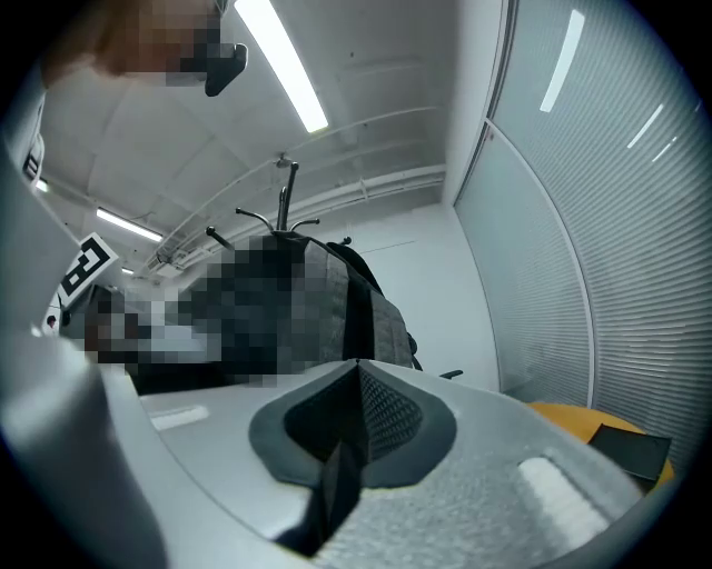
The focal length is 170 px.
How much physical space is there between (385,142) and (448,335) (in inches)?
94.40

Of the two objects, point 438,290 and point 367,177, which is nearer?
point 438,290

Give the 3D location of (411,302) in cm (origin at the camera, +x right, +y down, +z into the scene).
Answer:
(59.4, 23.7, 179.6)

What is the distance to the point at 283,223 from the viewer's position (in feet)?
1.442

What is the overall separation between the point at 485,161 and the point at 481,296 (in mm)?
1267

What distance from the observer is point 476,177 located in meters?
1.095

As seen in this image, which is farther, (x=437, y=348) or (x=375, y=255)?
(x=375, y=255)

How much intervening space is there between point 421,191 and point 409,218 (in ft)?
1.554

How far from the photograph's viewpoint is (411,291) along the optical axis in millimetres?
1828

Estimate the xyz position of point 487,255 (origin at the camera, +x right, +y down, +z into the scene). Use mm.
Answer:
(1164, -235, 1272)

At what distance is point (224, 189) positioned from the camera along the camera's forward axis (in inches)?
60.16

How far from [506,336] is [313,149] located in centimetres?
293.7

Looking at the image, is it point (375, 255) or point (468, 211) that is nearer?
point (468, 211)

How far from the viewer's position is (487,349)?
137.3 cm

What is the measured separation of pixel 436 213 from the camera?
76.91 inches

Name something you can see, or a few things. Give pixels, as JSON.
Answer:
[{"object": "thin black strap", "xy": [333, 489]}]

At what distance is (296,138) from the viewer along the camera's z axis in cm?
164.0

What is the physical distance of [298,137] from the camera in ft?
5.356
